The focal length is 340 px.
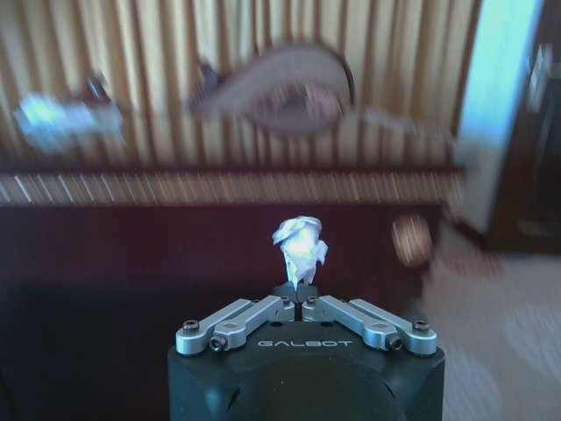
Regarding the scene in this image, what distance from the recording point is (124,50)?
2241 mm

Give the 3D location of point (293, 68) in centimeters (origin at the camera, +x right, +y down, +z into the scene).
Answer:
(8.5, -74.8, 177.4)

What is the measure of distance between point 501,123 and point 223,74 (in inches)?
57.81

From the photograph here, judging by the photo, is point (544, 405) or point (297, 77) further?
point (297, 77)

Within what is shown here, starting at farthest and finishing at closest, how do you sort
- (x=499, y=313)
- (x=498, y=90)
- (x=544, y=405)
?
(x=498, y=90) → (x=499, y=313) → (x=544, y=405)

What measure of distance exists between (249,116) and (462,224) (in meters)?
1.438

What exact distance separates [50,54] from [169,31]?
0.807m

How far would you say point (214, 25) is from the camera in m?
2.188

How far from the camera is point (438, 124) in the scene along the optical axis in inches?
99.30

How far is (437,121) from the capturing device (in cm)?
252.3

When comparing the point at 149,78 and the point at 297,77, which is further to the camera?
the point at 149,78

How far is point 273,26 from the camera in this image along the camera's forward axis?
2.262 meters

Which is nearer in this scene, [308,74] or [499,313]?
[499,313]

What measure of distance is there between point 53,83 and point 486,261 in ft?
9.508

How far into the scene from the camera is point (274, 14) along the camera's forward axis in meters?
2.235

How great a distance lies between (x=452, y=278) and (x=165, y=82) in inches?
83.02

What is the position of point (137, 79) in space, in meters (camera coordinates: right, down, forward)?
(-0.943, -0.902, 2.300)

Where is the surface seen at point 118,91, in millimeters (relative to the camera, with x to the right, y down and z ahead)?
(-1080, -829, 2326)

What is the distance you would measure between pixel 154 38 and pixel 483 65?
199.1cm

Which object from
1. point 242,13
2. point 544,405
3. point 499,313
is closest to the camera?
point 544,405

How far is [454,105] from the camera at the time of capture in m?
2.465

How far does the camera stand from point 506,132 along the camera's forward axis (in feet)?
5.533

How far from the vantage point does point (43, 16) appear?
2.146 m
